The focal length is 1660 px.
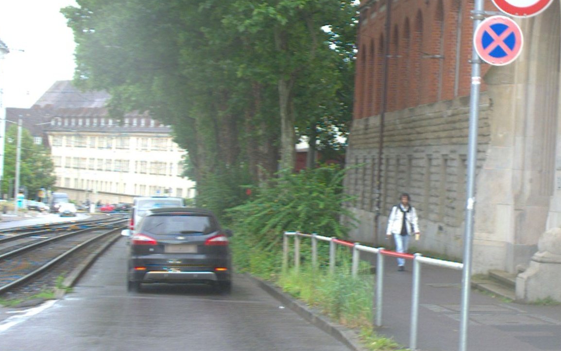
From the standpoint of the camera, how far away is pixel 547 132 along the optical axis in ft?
90.8

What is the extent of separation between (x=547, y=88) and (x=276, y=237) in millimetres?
10233

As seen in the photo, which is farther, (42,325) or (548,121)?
(548,121)

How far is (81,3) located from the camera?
6697 centimetres

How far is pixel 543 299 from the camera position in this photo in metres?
23.9

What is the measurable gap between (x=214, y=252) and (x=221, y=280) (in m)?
0.50

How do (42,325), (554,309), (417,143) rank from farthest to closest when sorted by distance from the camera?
(417,143) > (554,309) > (42,325)

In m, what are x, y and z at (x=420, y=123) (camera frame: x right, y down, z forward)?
(4.22, -1.56, 50.14)

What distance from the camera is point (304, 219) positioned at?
35.9 meters

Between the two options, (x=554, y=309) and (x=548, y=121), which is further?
(x=548, y=121)

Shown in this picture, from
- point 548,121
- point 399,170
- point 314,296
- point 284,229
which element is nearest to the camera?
point 314,296

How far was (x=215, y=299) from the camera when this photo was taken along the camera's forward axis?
2678 cm

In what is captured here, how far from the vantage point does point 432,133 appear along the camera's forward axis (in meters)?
47.5

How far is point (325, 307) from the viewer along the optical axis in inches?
904

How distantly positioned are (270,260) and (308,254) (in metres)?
4.30

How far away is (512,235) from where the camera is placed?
28.4 metres

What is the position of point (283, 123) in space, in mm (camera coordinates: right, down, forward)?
(90, -1564, 50282)

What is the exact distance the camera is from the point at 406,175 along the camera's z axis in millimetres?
52633

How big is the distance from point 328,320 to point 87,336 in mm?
4116

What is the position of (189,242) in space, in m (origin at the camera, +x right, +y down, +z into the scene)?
(-1.52, 1.12, 27.85)

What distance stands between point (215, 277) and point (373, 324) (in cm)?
884

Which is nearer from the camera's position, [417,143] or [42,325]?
[42,325]

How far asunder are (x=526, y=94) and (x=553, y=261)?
5.05 m
